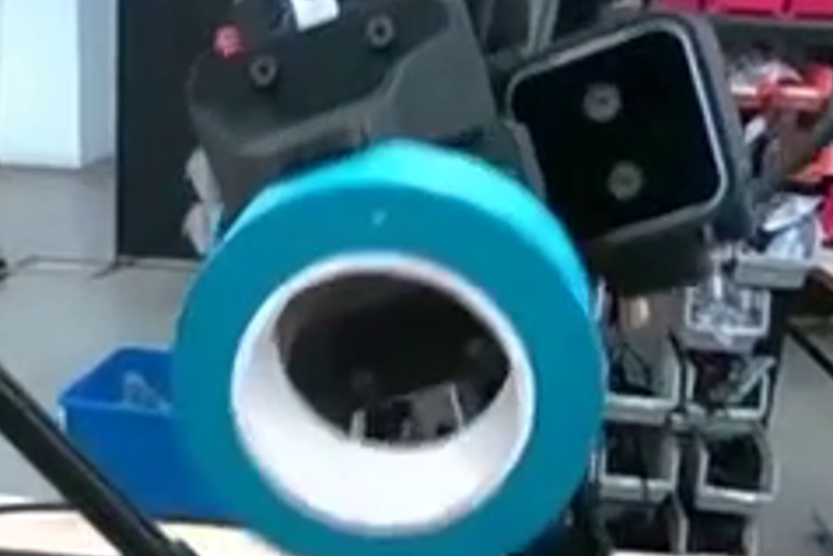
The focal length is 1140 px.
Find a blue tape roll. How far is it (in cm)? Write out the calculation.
Position in the image: (411, 515)
Edges: (194, 289), (597, 431)
Size in the image = √((597 - 194)² + (431 - 289)²) = 427 px
Actual size ≈ 6.1 cm
Distance from the camera = focal length · actual size / size in the image = 1140 · 6.1 / 427 = 16.3 cm
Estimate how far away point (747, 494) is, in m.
2.22
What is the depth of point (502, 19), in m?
0.27
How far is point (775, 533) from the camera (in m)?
2.66
